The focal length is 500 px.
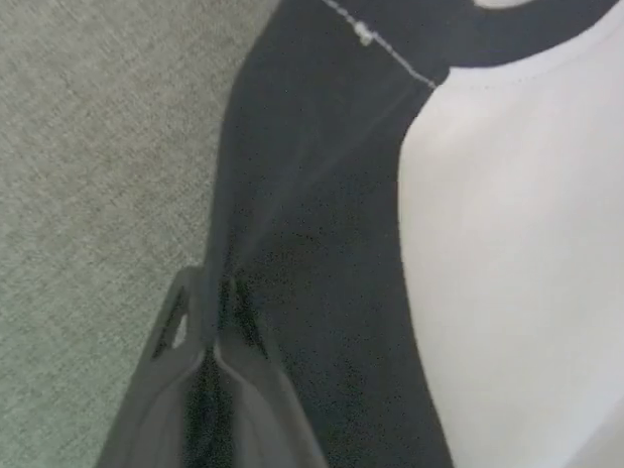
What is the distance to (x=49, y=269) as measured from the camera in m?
0.119

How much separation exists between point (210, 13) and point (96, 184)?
5.9 centimetres

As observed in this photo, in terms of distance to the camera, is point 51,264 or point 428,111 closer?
point 51,264

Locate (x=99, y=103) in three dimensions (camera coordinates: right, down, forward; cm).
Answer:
(-5.8, -3.5, 12.6)

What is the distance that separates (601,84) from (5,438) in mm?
203

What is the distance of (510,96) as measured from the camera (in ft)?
0.528

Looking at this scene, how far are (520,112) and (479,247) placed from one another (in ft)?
0.148

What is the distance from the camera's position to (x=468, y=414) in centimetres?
13.7

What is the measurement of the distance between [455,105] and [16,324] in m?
0.137

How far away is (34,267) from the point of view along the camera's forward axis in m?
0.118

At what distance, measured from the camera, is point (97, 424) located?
0.119 metres

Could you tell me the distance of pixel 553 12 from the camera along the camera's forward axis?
168 mm

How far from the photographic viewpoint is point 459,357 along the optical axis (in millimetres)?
141

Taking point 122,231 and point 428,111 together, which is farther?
point 428,111

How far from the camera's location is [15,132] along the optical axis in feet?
0.393

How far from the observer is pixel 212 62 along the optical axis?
13.5 centimetres

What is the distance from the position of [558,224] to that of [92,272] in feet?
0.449

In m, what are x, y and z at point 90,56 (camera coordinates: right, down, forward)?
(-0.061, -0.049, 0.127)

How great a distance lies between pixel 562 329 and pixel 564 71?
81 millimetres

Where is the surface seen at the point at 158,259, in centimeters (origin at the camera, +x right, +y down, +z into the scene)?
(-4.0, 0.7, 12.6)

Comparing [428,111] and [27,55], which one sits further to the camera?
[428,111]
